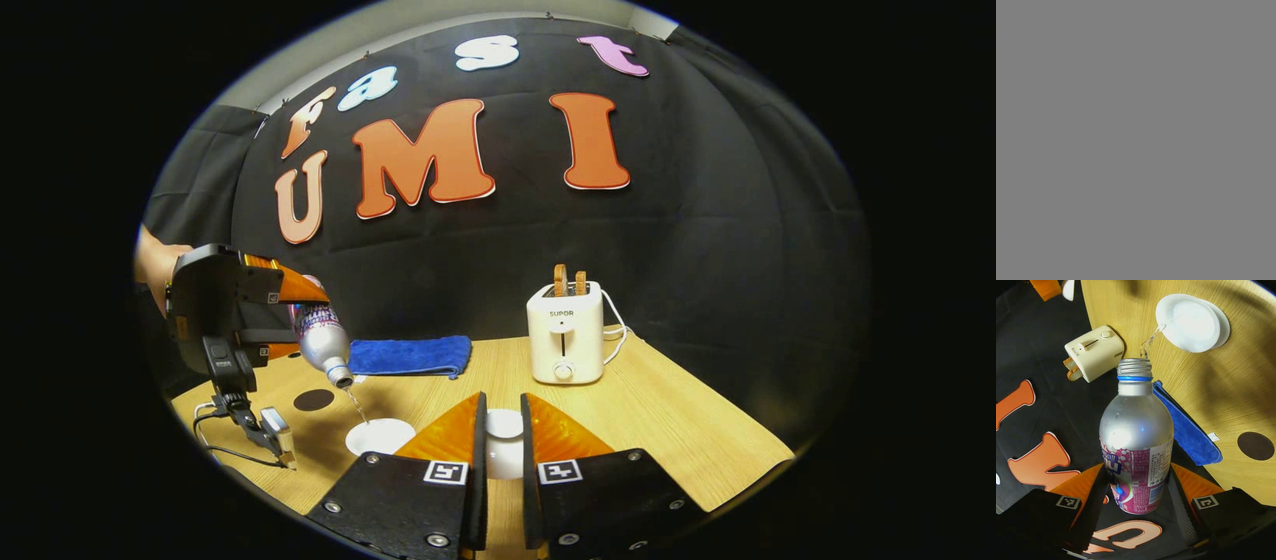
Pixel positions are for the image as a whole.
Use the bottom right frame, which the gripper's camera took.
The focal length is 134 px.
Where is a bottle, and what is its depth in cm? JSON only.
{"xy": [1136, 434], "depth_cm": 8.6}
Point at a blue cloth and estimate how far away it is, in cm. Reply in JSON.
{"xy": [1189, 432], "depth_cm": 36.6}
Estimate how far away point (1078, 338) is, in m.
0.315
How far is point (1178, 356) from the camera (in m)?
0.231
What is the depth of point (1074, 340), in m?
0.316
